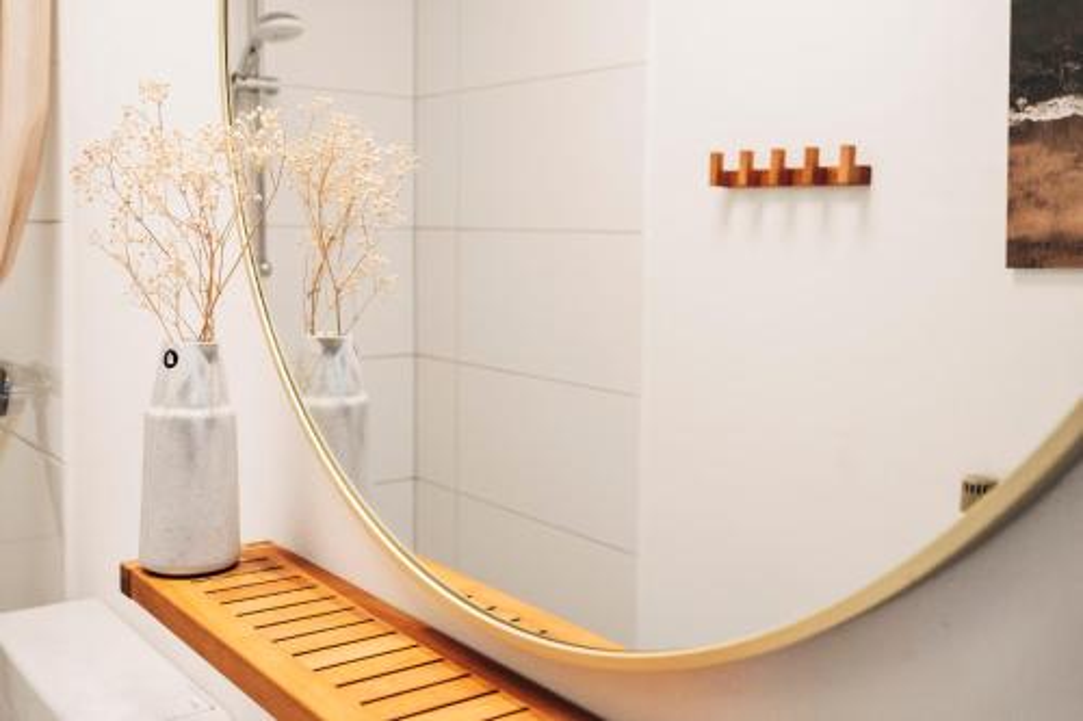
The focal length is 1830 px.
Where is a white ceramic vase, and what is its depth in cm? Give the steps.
Position in the image: (189, 468)
Opposite edges: (189, 574), (193, 343)
Apparent size = sqrt((193 - 189)**2 + (574 - 343)**2) = 231 px
Actual size ~ 24.5 cm
Depth = focal length * actual size / apparent size = 1830 * 24.5 / 231 = 194.1 cm
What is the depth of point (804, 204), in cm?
131.0
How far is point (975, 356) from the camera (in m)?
1.22
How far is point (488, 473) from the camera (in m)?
1.66
